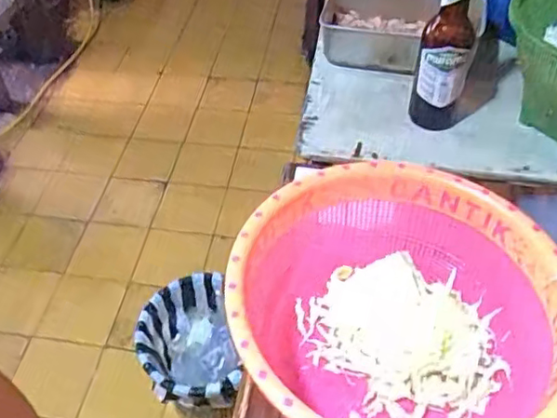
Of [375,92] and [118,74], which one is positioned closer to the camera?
[375,92]

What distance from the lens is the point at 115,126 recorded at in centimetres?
197.6

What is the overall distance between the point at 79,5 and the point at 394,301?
210.8cm

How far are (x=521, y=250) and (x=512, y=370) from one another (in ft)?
0.410

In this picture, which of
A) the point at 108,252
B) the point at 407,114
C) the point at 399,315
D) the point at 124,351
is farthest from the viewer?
the point at 108,252

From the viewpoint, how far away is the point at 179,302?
1320mm

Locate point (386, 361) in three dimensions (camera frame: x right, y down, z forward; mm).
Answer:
(116, 164, 657)

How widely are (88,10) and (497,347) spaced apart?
7.081 feet

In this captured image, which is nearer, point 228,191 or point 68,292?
point 68,292

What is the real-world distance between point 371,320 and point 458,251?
125mm

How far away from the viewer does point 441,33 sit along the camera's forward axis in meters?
0.841

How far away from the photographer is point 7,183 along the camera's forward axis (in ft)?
6.430

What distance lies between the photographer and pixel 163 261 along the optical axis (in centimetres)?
167.1

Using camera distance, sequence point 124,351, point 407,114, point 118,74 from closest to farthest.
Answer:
point 407,114 < point 124,351 < point 118,74

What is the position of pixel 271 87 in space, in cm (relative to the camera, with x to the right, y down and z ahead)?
(-2.5, -44.7, 210.7)

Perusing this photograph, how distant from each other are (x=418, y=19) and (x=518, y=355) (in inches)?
25.57

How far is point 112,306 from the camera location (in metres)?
1.554

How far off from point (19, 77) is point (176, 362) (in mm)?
1379

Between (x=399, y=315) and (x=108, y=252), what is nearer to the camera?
(x=399, y=315)

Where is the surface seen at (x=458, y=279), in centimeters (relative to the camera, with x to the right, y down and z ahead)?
(20.1, 7.8, 67.6)

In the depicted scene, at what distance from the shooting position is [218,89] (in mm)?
2142

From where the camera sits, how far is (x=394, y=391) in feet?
2.081

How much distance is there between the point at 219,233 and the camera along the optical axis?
1.723 meters
